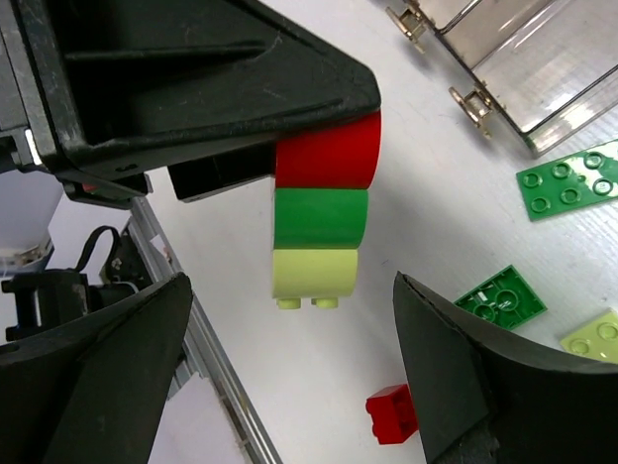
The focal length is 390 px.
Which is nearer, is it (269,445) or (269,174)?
(269,174)

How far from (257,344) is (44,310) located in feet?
0.700

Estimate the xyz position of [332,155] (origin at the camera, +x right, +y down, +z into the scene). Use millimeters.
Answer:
(7, -23, 119)

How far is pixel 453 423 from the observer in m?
0.089

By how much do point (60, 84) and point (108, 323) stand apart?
0.055 m

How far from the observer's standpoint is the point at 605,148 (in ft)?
0.720

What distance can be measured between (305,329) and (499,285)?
0.567 ft

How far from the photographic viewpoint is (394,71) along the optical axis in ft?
1.015

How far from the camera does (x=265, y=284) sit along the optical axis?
0.381m

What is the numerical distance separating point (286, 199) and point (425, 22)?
0.172 meters

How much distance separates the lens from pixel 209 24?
0.341 ft

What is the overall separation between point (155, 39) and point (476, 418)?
0.117 meters

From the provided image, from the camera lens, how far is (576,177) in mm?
225

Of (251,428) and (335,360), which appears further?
(251,428)

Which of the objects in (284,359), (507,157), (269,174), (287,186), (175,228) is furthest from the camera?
(175,228)

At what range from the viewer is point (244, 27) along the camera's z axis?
0.106 metres

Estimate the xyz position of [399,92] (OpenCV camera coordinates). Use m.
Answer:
(0.071, -0.109, 0.305)

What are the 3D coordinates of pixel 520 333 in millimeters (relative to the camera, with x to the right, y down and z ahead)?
(136, 65, 245)

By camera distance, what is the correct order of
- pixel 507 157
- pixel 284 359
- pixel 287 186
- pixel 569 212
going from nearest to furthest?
1. pixel 287 186
2. pixel 569 212
3. pixel 507 157
4. pixel 284 359

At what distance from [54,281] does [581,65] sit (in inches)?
18.87

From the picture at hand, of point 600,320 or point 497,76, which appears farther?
point 497,76

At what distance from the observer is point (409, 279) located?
139 millimetres

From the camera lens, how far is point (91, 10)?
99 mm
